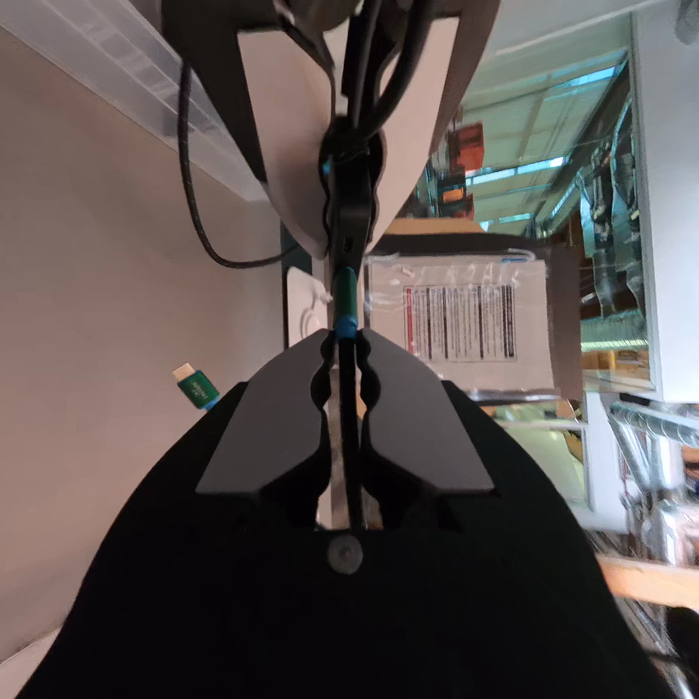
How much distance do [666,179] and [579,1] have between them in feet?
4.912

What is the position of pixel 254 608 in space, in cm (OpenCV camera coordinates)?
(-1.4, 3.9, 4.4)

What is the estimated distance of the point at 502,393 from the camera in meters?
0.472

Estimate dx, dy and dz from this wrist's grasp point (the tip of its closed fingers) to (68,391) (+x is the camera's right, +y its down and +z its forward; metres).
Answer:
(-0.213, 0.040, 0.079)

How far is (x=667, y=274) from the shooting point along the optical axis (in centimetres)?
214.1

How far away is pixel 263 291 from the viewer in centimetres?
46.2

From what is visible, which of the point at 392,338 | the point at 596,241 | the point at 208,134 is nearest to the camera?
the point at 208,134

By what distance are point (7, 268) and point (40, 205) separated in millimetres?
53

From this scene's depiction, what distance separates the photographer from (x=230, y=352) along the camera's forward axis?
0.387m

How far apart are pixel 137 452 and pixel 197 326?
5.59 inches

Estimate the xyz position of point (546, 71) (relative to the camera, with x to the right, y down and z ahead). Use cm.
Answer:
(177.2, -250.4, 264.1)

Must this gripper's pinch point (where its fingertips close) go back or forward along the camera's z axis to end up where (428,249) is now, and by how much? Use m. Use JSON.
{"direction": "forward", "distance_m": 0.341}

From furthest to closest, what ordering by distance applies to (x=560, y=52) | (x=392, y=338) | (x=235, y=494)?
(x=560, y=52) > (x=392, y=338) > (x=235, y=494)

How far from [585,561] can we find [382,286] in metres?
0.450

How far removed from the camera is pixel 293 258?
552mm

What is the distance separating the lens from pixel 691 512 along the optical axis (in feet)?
7.331

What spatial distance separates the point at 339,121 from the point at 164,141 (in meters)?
0.303

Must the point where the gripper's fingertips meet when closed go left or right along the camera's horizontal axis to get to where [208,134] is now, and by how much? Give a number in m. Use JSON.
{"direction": "left", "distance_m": 0.136}

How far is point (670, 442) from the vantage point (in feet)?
8.259

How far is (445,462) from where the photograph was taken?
70mm

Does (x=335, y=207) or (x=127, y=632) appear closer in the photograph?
(x=127, y=632)

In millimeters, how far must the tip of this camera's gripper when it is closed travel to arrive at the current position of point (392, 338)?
340

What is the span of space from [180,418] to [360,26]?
0.337m

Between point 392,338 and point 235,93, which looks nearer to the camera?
point 235,93

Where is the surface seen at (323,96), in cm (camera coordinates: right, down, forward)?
(-0.9, -8.2, 9.5)

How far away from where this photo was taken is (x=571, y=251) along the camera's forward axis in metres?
0.554

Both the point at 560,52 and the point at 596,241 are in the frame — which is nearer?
the point at 560,52
